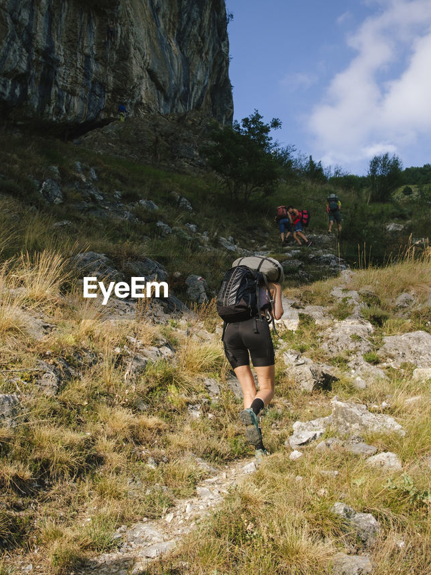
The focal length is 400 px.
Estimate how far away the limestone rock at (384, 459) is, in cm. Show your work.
Edges: (366, 461), (402, 465)
Physical size: about 28.6 cm
Apparent size = sqrt((402 - 366)^2 + (465 - 461)^2) = 36 px
Depth = focal length * physical size / apparent size = 400 * 28.6 / 36 = 317.8 cm
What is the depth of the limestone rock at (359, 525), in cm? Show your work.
Edges: (335, 502), (374, 542)
Physical size: about 34.6 cm
Apparent size = sqrt((374 - 335)^2 + (542 - 502)^2) = 56 px
Depth = focal length * physical size / apparent size = 400 * 34.6 / 56 = 247.1 cm
